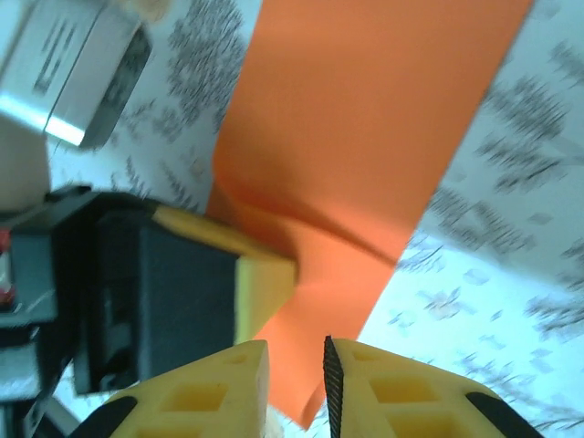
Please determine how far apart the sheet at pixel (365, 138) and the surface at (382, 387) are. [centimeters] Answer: about 9.1 cm
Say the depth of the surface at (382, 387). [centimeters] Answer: about 7.0 cm
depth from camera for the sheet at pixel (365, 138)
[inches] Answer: about 5.3 in
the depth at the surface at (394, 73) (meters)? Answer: about 0.125 m
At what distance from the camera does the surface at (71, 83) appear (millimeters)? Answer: about 101 mm
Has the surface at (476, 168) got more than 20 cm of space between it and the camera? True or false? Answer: false
